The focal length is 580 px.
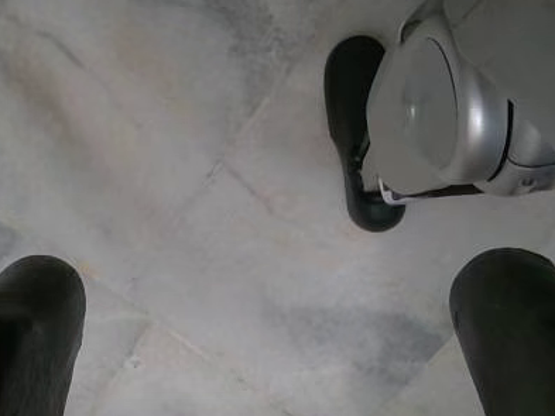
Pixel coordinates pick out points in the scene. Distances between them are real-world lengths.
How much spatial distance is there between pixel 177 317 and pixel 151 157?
179mm

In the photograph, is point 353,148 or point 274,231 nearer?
point 353,148

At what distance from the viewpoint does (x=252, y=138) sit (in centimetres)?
59.2

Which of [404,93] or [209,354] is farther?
[209,354]

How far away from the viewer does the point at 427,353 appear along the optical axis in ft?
2.058

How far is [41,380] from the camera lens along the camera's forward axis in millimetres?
74

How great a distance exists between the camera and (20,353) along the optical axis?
0.229ft

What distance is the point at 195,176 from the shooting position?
23.54 inches

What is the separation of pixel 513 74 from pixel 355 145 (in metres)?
0.346

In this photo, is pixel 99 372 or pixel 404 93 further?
pixel 99 372

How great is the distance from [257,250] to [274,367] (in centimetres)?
13.7

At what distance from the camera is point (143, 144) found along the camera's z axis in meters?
0.592

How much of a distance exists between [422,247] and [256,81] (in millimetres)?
243

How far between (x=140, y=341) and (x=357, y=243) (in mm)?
266

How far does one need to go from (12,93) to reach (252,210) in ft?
0.917

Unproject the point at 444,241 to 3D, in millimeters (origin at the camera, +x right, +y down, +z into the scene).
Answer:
(172, 36, 608)

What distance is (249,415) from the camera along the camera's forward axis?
640 millimetres

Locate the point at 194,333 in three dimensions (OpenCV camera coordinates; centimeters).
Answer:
(-9.4, 14.1, 62.6)

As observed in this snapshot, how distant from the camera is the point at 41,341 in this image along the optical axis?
0.075m

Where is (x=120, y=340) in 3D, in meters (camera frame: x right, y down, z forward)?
(-0.179, 0.151, 0.627)

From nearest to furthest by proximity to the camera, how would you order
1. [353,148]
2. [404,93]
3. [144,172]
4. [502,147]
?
[502,147], [404,93], [353,148], [144,172]

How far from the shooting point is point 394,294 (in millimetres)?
617

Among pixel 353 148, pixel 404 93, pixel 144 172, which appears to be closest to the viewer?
pixel 404 93
